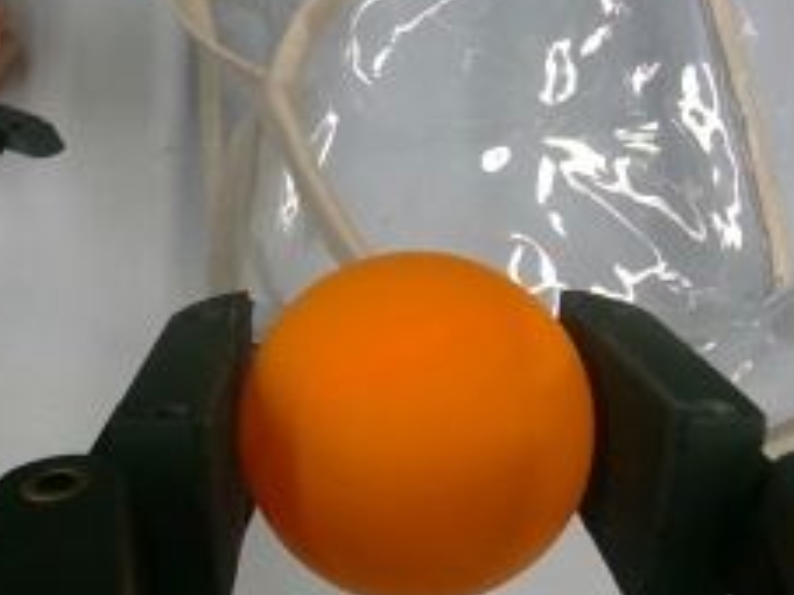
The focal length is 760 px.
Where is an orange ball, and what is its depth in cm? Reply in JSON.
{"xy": [417, 414], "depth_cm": 8.6}
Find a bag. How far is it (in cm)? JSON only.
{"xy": [757, 141], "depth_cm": 33.5}
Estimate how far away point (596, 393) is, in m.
0.10
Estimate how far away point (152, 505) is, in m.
0.08
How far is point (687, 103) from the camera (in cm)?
34.4
